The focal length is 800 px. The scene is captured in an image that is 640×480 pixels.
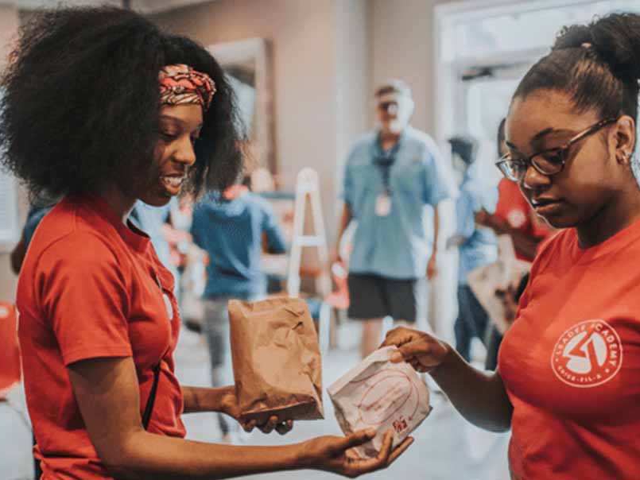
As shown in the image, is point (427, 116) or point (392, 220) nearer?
point (392, 220)

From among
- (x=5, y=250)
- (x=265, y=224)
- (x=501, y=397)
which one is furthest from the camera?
(x=5, y=250)

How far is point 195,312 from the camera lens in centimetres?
720

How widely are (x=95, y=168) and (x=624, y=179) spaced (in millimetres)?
850

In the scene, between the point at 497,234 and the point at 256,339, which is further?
the point at 497,234

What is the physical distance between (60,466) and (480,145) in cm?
559

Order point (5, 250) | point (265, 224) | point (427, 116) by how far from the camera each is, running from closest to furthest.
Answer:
point (265, 224) → point (427, 116) → point (5, 250)

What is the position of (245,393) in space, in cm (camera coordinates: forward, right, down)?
(138, -13, 26)

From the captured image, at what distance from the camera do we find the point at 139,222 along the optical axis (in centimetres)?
295

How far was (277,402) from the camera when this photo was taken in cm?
137

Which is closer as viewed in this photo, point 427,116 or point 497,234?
point 497,234

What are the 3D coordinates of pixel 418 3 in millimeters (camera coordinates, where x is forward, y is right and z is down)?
(6559, 811, -1943)

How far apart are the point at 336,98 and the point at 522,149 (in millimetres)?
5573

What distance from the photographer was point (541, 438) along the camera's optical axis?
50.4 inches

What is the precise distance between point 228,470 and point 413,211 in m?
3.98

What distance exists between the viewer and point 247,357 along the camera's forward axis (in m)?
1.39

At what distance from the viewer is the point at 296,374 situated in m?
1.39

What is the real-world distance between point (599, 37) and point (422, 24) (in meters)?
5.49

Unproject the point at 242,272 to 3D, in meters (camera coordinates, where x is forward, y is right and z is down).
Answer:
(4.60, -0.44, 0.18)

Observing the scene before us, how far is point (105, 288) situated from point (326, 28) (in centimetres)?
585

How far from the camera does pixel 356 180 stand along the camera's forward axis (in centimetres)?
524

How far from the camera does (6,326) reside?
158 inches

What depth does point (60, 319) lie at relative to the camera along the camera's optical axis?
1.18 m
